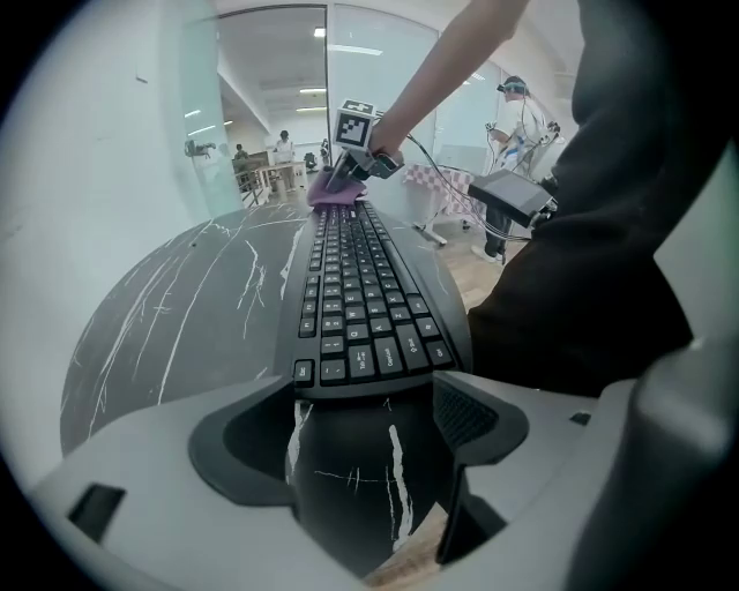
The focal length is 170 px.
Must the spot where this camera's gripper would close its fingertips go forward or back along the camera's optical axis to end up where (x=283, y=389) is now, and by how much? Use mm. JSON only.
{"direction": "back", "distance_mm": 42}

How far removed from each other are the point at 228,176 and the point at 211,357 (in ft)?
4.964

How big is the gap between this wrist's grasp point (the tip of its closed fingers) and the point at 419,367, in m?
0.028

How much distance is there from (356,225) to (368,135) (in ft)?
0.539

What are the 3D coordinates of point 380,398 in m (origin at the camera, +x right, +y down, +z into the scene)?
(0.009, 0.076, 0.112)

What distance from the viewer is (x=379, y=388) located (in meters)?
0.102

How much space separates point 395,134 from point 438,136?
1.806 m

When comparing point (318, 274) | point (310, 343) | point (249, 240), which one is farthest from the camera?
point (249, 240)

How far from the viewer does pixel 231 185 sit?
1.001 m

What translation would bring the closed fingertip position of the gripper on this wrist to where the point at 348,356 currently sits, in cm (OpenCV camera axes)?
(-2.1, -0.9, 0.7)

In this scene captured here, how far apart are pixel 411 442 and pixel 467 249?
6.670ft

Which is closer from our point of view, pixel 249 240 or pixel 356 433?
pixel 356 433

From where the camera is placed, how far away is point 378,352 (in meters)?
0.119

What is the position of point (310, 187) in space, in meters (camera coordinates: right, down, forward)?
(-0.136, -0.250, 0.364)

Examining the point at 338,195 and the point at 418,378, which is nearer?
the point at 418,378

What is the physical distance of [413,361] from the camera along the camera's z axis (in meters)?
0.114

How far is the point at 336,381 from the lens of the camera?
103 mm

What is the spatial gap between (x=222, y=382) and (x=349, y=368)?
11.4cm

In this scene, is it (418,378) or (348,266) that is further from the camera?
(348,266)

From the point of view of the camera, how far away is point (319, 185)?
1.149 ft

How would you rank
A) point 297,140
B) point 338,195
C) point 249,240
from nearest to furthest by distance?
point 249,240
point 338,195
point 297,140

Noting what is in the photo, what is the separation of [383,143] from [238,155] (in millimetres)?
4888

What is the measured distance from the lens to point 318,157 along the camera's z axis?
3508 mm

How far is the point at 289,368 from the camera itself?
10.7 cm

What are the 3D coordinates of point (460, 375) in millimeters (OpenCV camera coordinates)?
(43, 39, 71)

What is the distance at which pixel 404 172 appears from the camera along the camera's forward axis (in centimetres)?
163.4

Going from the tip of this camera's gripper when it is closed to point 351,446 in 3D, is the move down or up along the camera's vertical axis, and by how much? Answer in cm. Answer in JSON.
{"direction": "down", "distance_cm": 4.5}
